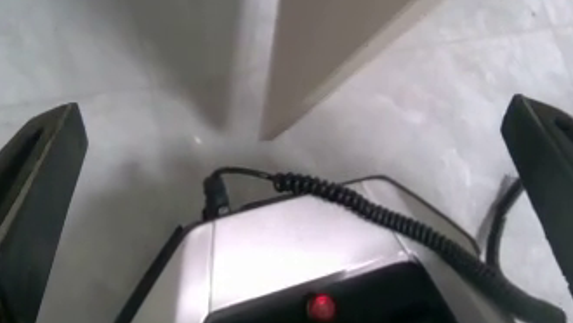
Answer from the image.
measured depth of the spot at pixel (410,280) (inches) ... 24.8
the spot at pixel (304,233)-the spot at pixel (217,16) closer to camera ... spot at pixel (304,233)
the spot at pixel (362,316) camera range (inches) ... 23.8
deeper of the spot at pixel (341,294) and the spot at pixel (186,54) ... spot at pixel (186,54)
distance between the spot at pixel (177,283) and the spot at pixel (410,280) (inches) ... 10.0
